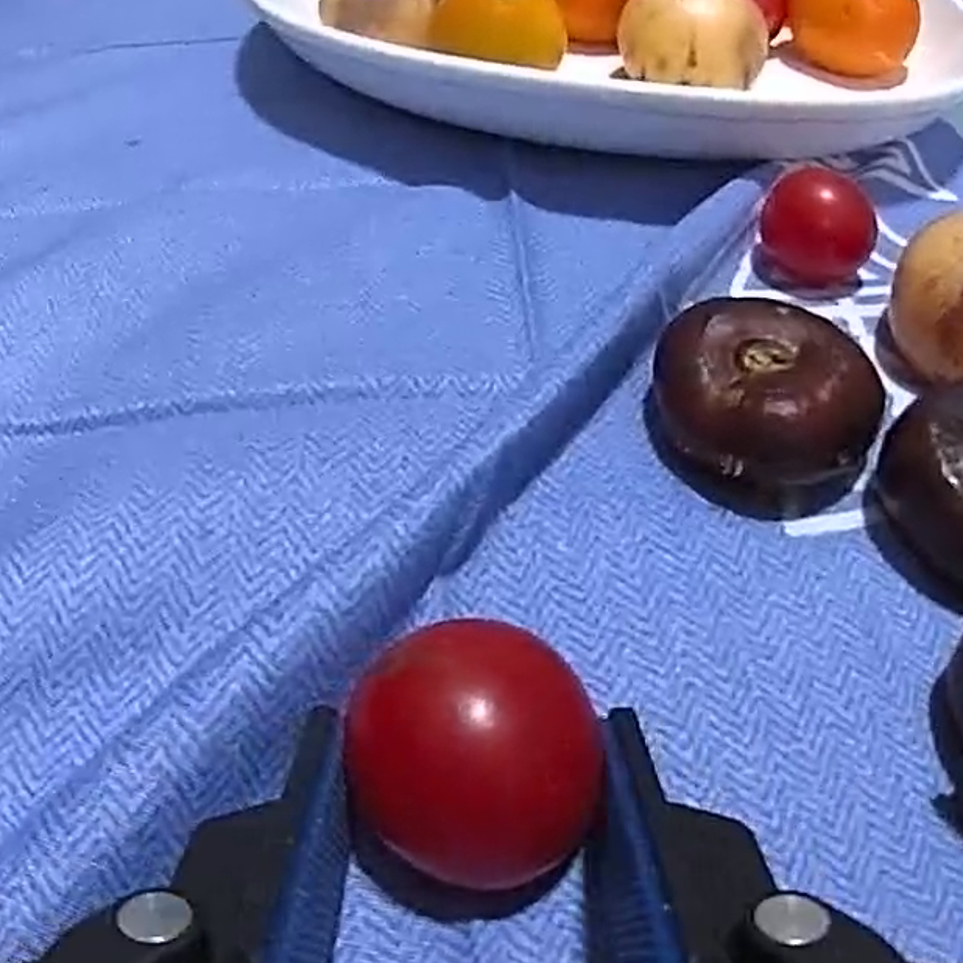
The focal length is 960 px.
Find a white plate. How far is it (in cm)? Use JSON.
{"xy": [790, 114], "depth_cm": 20.8}
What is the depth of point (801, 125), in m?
0.214
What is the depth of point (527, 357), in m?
0.188
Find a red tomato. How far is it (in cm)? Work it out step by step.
Location: (469, 726)
Opposite edges: (473, 619), (473, 890)
Apparent span = 890 - 619 = 271 px
Actual span ≈ 3.2 cm
Distance = focal length × actual span / apparent span = 960 × 3.2 / 271 = 11.3 cm
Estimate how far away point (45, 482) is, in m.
0.162
